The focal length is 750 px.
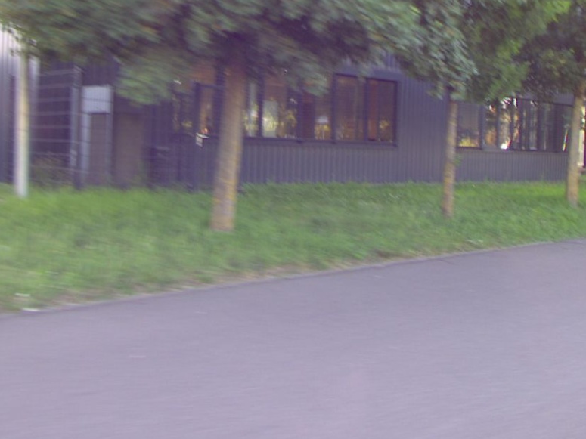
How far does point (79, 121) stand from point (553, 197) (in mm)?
9727

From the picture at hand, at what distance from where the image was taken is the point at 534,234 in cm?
1159

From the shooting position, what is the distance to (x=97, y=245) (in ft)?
22.5

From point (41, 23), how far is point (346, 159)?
41.6 feet

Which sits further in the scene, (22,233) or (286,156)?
(286,156)

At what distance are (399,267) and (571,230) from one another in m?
5.19

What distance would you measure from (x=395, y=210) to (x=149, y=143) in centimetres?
428

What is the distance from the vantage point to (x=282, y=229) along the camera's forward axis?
31.1 feet

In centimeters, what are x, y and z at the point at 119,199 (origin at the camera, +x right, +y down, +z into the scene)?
(-224, -23, 953)

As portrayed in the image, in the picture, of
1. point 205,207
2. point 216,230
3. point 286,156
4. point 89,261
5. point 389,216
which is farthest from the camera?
point 286,156

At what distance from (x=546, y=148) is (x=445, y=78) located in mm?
16798

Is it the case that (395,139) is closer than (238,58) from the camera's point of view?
No

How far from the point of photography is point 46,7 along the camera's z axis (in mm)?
6236

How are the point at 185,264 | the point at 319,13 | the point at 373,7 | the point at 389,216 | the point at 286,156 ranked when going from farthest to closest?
the point at 286,156, the point at 389,216, the point at 185,264, the point at 373,7, the point at 319,13

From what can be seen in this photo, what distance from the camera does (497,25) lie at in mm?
11270

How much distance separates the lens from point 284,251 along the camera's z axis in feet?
27.0

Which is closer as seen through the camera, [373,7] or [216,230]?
[373,7]

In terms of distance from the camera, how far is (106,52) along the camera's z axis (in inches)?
278

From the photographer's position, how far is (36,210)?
27.5 feet

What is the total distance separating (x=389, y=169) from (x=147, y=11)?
1425 centimetres

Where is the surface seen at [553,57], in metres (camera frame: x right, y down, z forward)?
(4.68, -2.84, 13.91)

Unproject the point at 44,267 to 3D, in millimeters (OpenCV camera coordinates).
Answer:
(-2161, 402, 6414)

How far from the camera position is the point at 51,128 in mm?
12646
